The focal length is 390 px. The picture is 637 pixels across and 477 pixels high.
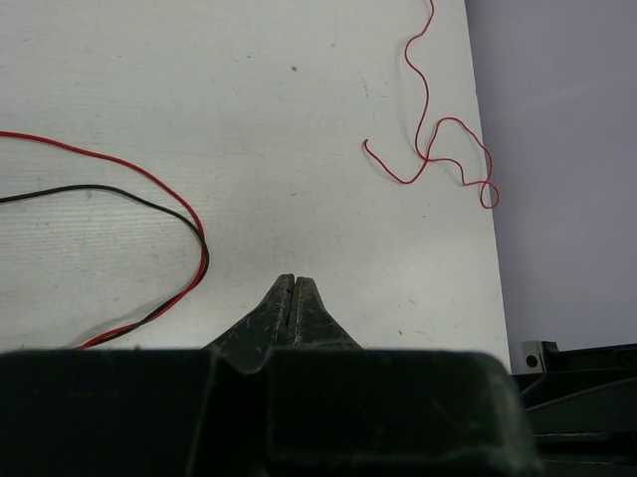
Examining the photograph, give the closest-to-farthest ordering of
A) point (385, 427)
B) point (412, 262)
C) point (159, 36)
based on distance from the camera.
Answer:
1. point (385, 427)
2. point (159, 36)
3. point (412, 262)

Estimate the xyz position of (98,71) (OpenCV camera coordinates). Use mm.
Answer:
(-172, -138, 312)

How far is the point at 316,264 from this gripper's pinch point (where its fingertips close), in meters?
0.286

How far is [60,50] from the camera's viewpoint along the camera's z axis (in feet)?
0.975

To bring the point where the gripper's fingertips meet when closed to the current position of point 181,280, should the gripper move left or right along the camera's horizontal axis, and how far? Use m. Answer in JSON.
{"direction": "left", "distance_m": 0.109}

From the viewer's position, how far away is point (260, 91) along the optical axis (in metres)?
0.404

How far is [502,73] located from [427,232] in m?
0.337

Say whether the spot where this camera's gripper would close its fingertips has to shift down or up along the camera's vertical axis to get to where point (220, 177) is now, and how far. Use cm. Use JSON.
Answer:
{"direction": "up", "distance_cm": 7.8}

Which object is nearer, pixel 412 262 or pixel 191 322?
pixel 191 322

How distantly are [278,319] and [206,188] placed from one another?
0.939 feet

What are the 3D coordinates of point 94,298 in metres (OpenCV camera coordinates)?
(-0.169, 0.044, 0.302)

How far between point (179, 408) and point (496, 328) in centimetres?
71.6

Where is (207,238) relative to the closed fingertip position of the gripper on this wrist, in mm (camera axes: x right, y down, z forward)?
(-90, -21, 211)

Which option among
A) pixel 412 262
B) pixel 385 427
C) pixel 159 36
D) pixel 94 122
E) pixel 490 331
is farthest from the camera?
pixel 490 331

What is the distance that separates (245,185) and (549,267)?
0.542m

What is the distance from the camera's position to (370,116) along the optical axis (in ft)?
1.645

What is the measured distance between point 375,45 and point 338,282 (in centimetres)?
32.0

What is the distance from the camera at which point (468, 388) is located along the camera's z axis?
3.2cm

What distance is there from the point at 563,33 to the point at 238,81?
52.5cm

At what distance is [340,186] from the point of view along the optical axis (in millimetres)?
464

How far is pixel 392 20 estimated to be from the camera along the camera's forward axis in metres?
0.540

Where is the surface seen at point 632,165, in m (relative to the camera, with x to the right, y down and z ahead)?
(0.455, -0.109, 0.547)

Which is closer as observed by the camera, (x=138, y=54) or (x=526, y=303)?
(x=138, y=54)

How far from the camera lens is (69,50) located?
11.83 inches

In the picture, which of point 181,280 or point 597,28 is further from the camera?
point 597,28

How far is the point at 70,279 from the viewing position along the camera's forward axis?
0.293m

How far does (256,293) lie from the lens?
1.273ft
